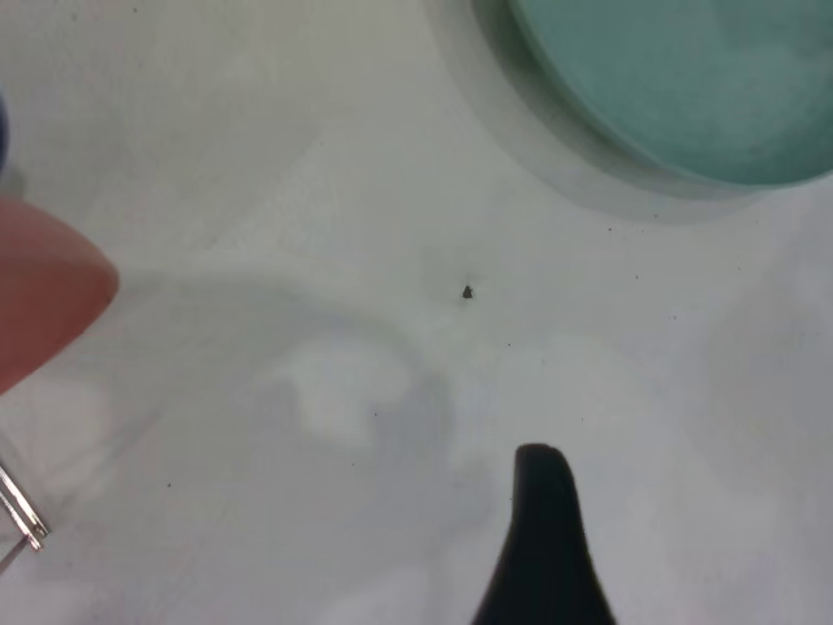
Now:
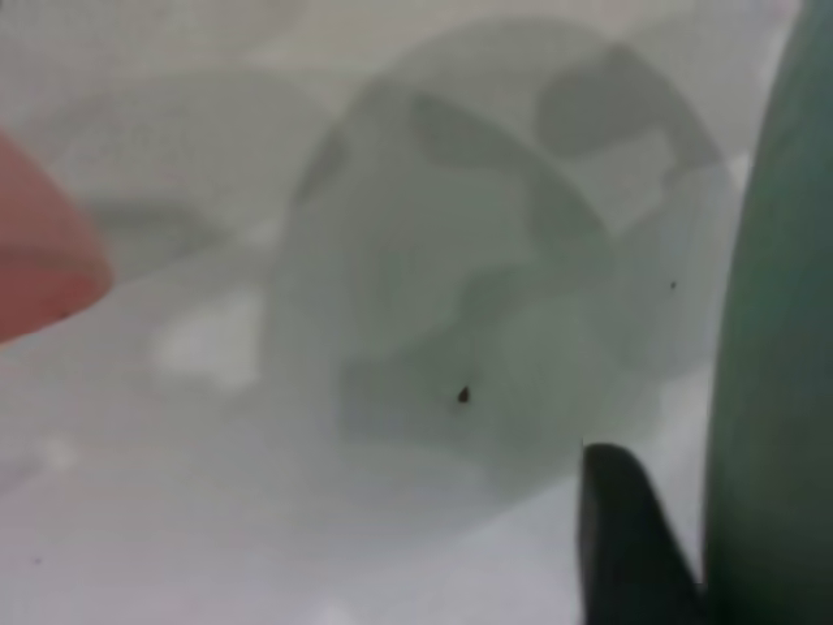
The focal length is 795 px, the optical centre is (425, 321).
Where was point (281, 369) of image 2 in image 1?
[307, 315]
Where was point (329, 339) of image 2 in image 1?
[339, 282]
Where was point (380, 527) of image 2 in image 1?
[422, 419]
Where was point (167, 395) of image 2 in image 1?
[225, 355]
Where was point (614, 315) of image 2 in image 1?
[585, 199]
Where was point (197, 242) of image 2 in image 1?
[214, 235]
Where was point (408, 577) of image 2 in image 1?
[455, 453]
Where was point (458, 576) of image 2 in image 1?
[499, 444]
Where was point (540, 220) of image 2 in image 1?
[495, 137]
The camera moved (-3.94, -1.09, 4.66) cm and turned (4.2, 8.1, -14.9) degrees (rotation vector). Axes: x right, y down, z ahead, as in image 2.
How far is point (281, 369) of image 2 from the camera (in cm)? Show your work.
Match in image 1: (307, 315)
Lens distortion: small
With the camera's turn undone = (307, 315) rotated by (-4.2, -8.1, 14.9) degrees = (188, 327)
Parallax in x = 188 − 281 = -93 px
Pixels from centre = 188 − 425 = -237 px
Depth = (focal length × move right − pixels from centre × move ahead) / parallax = (795 × (-3.94) − (-237) × 4.66) / (-93) = (-3132.3 − (-1104.42)) / (-93) = -2027.88 / (-93) = 21.8 cm
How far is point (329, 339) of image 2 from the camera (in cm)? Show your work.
Match in image 1: (339, 282)
Lens distortion: small
With the camera's turn undone = (339, 282) rotated by (-4.2, -8.1, 14.9) degrees = (230, 303)
Parallax in x = 230 − 329 = -99 px
Pixels from centre = 230 − 425 = -195 px
Depth = (focal length × move right − pixels from centre × move ahead) / parallax = (795 × (-3.94) − (-195) × 4.66) / (-99) = (-3132.3 − (-908.7)) / (-99) = -2223.6 / (-99) = 22.5 cm
